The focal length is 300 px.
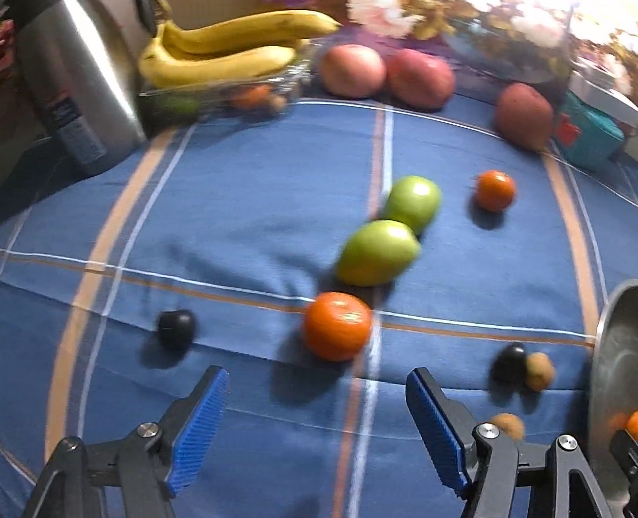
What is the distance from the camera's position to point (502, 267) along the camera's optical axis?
0.648 ft

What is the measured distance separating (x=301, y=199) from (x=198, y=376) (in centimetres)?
14.7

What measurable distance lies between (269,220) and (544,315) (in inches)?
8.81

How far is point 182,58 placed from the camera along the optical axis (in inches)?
9.77

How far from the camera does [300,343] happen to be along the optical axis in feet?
0.569

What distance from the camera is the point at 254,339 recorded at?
0.573 feet

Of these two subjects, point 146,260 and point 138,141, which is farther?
point 138,141

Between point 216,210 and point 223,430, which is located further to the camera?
point 216,210

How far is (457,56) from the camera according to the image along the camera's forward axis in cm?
27.9

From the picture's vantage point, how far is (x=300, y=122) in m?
0.274

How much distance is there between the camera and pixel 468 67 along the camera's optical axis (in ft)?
0.940

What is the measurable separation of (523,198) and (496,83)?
0.616 ft

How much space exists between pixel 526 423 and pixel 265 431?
0.568ft

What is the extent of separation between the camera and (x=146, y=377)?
161 mm

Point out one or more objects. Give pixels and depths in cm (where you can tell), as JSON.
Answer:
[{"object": "steel kettle", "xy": [72, 70]}, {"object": "orange", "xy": [337, 325], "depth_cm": 14.9}, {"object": "dark plum", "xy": [176, 329], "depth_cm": 16.0}, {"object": "glass dish", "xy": [213, 98]}]

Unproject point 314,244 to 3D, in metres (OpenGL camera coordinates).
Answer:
(-0.003, 0.010, -0.206)

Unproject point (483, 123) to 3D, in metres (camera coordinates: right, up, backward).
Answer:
(0.192, 0.165, -0.287)
